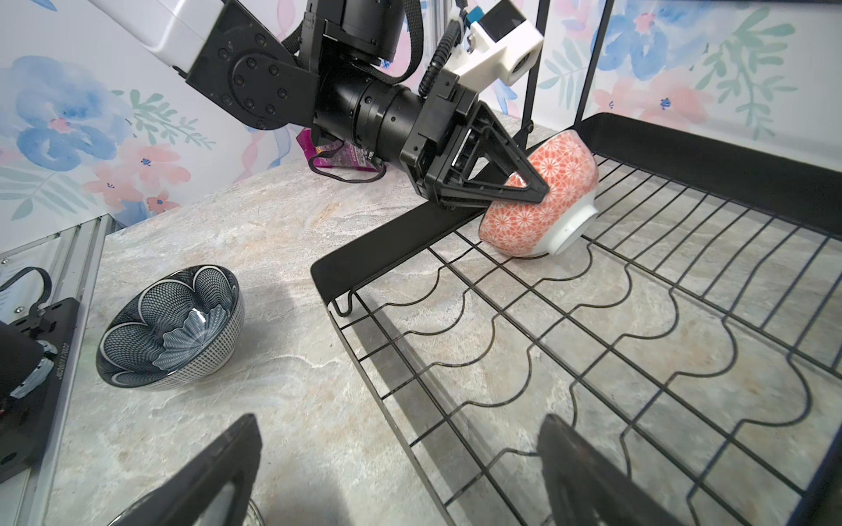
In image space, the end effector points at the small round footed ceramic bowl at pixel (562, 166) after moving up.
In the pointing direction, the distance still to close between the jaws and the small round footed ceramic bowl is 0.18 m.
Relative to my fingers, the small round footed ceramic bowl is on my right.
